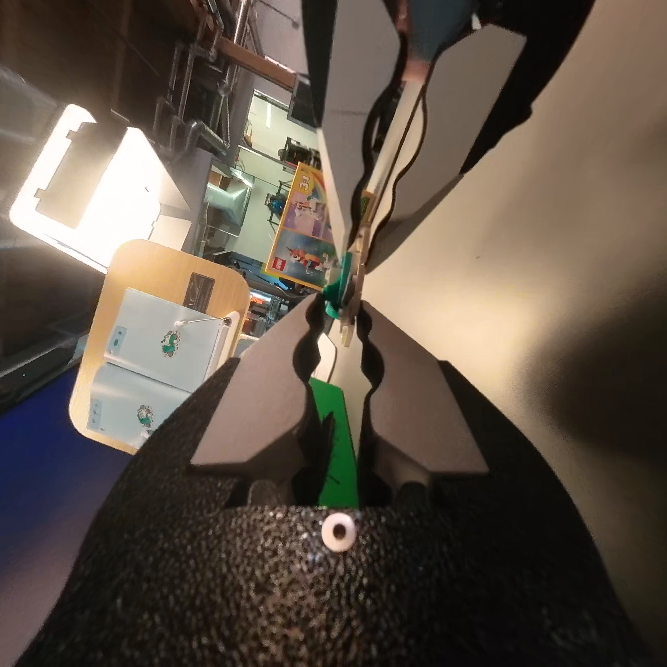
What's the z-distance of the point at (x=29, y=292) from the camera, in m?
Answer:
Relative to the camera, the point at (x=29, y=292) sits at a depth of 2.922 m.
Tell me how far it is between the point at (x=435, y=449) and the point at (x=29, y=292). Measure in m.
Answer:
The point at (x=435, y=449) and the point at (x=29, y=292) sit about 4.218 m from each other.
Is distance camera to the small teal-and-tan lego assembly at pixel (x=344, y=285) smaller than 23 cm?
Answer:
yes
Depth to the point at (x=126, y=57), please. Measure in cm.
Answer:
The depth of the point at (x=126, y=57) is 319.4 cm.
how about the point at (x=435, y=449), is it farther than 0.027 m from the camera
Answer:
yes
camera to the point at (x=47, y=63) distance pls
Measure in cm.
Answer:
Along the camera's viewing axis, the point at (x=47, y=63) is 244.6 cm out.
